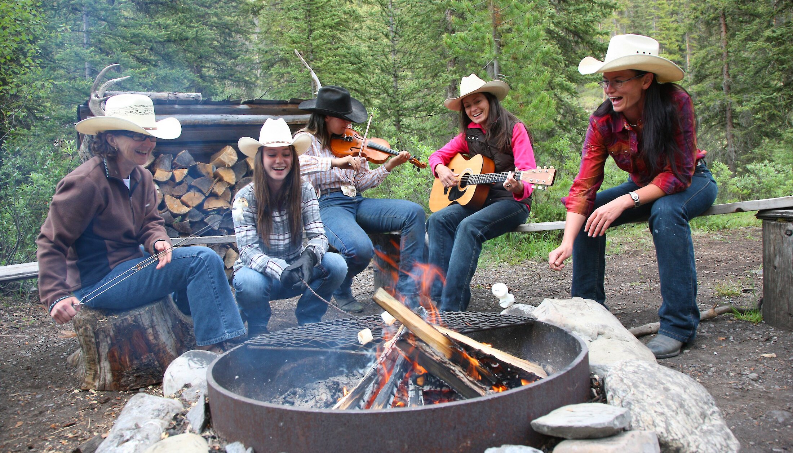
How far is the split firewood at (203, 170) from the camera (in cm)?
523.8
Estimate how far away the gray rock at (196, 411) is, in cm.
200.4
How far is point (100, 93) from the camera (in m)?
3.145
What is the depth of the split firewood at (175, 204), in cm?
508.2
